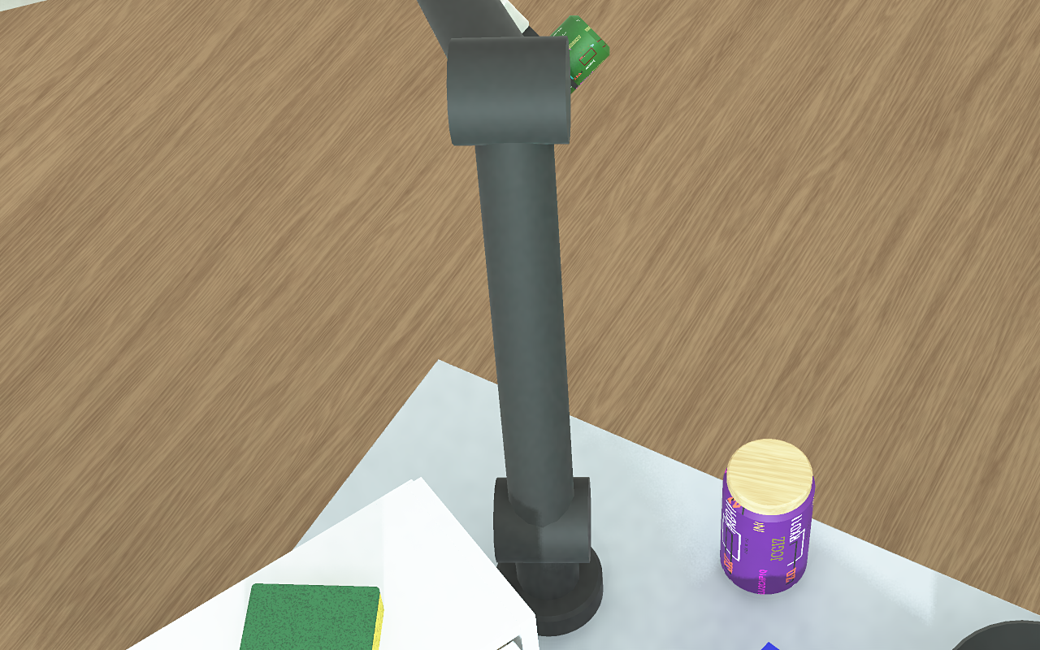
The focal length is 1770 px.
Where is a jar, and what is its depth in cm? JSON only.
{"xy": [766, 516], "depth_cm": 162.9}
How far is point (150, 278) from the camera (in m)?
3.195
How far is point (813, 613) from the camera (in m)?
1.716
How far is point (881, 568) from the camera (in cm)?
174.3
